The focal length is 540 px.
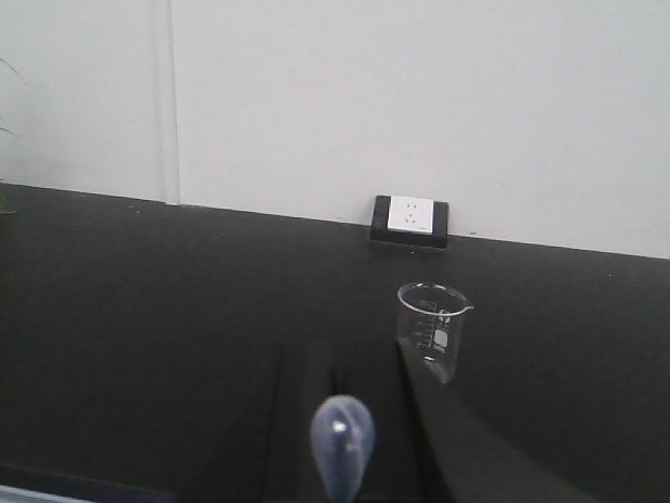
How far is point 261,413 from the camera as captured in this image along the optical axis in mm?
94

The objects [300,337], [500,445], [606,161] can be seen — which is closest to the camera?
[500,445]

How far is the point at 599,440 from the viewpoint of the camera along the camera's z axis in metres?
0.553

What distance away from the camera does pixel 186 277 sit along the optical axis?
0.841 metres

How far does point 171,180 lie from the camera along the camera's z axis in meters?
1.146

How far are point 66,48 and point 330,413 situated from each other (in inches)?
47.34

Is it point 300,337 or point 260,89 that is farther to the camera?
point 260,89

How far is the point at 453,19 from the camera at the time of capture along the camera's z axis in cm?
96.8

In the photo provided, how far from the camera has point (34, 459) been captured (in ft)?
1.591

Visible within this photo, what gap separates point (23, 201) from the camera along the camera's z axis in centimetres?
110.1

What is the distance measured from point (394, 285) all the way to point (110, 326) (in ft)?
1.384

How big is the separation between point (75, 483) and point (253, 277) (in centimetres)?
42.8

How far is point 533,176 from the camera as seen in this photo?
105.1 cm

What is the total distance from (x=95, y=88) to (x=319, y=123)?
1.531 ft

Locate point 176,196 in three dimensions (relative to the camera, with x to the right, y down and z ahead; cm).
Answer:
(-34.3, -12.0, 115.9)

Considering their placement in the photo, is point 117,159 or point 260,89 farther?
point 117,159

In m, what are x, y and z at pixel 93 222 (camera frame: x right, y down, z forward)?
(-0.460, -0.056, 1.028)

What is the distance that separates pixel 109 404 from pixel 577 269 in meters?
0.804

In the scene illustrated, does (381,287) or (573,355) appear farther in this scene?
(381,287)

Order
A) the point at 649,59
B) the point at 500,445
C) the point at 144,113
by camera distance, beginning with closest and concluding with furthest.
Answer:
the point at 500,445
the point at 649,59
the point at 144,113

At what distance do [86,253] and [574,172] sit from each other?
35.51 inches

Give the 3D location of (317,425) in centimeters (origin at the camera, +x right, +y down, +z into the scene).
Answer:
(-0.3, 2.8, 8.6)

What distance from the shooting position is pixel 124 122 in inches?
43.83
